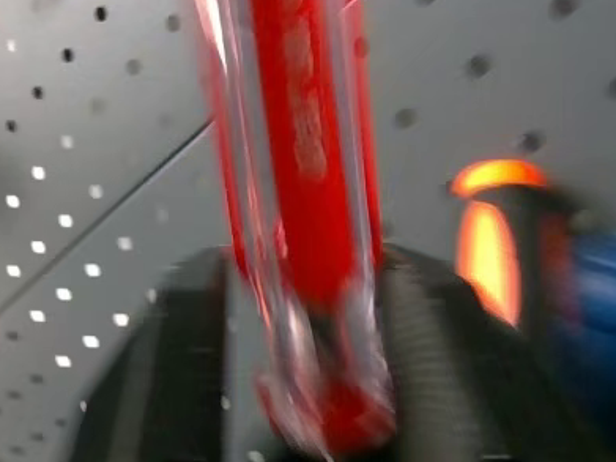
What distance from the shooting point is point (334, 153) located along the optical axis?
8.7 centimetres

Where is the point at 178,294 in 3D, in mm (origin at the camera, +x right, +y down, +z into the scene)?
(-17, 8, 81)

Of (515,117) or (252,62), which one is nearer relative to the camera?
(252,62)

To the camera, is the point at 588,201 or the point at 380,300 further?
the point at 588,201

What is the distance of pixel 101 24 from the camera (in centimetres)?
23.8

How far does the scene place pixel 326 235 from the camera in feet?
0.292

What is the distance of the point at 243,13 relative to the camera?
80 millimetres

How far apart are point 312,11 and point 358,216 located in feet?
0.097

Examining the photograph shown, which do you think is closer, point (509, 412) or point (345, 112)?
point (509, 412)

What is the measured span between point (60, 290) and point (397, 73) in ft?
0.619

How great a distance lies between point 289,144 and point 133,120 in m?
0.180

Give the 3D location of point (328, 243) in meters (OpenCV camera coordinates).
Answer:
(0.003, 0.002, 0.089)

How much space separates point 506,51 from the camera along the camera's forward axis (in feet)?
0.624

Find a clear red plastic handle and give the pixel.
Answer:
(292, 133)

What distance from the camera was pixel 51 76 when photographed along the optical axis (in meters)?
0.255

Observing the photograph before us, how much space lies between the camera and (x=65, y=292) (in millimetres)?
288

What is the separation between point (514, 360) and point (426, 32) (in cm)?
14.4

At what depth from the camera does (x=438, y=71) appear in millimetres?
197
